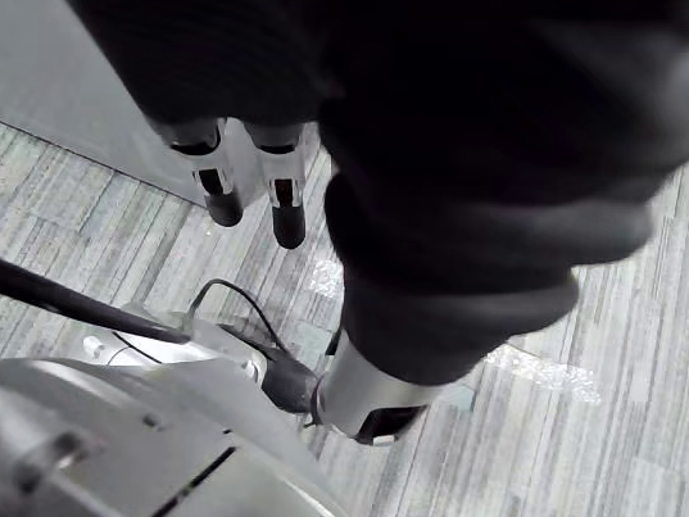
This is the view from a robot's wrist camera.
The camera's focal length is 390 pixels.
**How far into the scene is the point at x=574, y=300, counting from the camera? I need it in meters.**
0.077 meters

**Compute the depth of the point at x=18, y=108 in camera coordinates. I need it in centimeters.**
61.0 centimeters

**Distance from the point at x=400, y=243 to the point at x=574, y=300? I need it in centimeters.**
3.8 centimeters

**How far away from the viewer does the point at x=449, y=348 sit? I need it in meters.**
0.086 meters

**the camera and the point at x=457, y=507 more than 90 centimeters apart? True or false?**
False

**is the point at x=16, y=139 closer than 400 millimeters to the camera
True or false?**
False

